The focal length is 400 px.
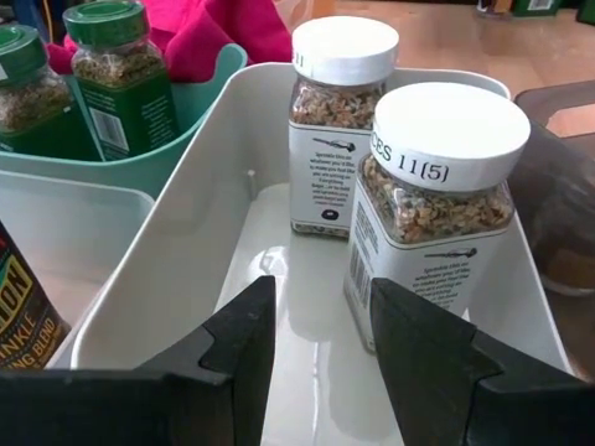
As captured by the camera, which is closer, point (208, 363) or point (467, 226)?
point (208, 363)

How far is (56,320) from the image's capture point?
178 millimetres

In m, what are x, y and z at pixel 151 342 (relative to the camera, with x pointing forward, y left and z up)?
(0.141, 0.053, -0.043)

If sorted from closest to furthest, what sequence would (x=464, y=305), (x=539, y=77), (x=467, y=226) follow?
(x=467, y=226) < (x=464, y=305) < (x=539, y=77)

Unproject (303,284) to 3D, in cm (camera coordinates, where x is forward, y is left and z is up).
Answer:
(21.9, -0.3, -3.3)

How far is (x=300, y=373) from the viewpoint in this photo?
18.4 cm

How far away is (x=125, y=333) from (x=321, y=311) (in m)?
0.108

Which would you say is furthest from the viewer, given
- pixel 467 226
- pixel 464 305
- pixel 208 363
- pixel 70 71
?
pixel 70 71

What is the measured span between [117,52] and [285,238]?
14.5 cm

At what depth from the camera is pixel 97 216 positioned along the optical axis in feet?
0.599

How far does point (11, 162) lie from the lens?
6.61 inches

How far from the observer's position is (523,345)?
145 mm

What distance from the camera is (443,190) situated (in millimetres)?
124

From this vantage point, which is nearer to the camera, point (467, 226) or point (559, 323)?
point (467, 226)

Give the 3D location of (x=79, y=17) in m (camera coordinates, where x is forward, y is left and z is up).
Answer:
(0.212, 0.119, 0.112)

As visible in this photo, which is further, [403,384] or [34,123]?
[34,123]

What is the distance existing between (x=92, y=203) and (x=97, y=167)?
0.87 inches

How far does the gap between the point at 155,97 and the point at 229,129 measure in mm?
71

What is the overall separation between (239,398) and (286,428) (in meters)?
0.117

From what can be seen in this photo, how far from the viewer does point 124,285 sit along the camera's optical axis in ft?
0.408

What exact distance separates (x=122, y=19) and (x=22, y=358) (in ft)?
0.580

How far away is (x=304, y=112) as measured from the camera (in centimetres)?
18.5

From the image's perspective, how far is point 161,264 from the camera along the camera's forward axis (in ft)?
0.488
